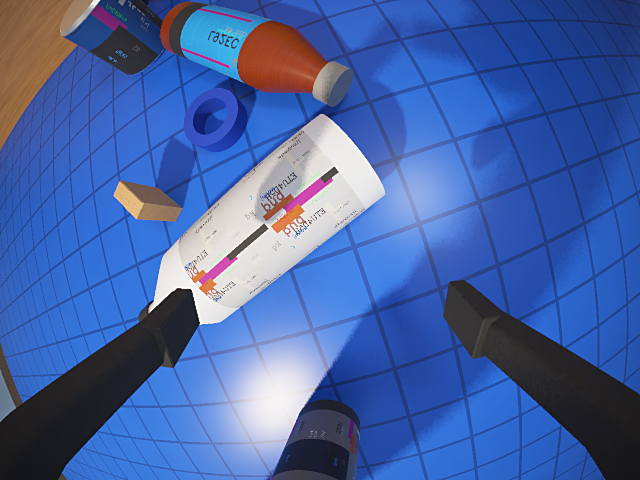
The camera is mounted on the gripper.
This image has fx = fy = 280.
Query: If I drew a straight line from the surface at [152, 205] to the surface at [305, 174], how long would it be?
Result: 12 centimeters
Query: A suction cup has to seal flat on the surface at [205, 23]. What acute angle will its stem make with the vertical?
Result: 6°
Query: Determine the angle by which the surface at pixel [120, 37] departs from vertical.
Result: 0°
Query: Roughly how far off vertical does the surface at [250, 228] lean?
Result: 82°
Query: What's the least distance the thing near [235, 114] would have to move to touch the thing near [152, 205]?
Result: 5 centimeters
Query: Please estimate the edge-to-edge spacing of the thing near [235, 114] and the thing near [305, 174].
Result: 5 centimeters
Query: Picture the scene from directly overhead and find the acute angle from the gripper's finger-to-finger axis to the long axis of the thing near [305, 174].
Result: 36°
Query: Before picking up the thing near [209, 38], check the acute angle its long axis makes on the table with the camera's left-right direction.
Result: 34°
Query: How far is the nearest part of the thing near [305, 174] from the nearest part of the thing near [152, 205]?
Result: 3 centimeters
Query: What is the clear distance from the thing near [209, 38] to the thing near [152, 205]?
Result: 11 centimeters
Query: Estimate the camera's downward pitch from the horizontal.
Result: 81°
